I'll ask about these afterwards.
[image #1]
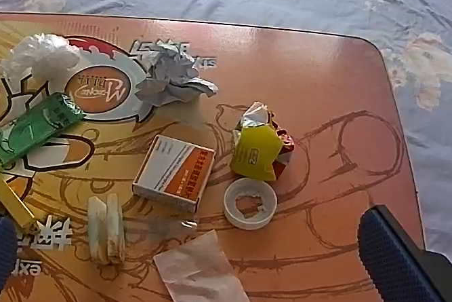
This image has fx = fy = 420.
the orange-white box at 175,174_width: 0.051 metres
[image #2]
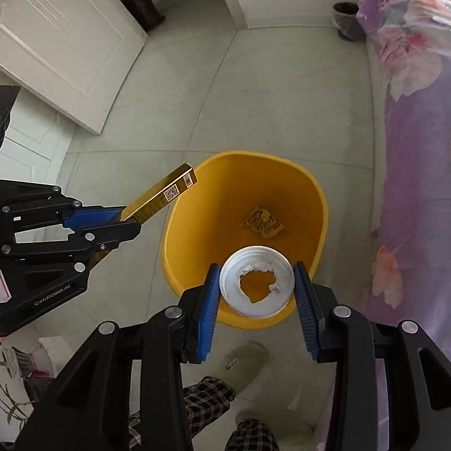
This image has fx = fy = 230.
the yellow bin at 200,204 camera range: 0.374 metres
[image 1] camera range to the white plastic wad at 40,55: 0.374 metres
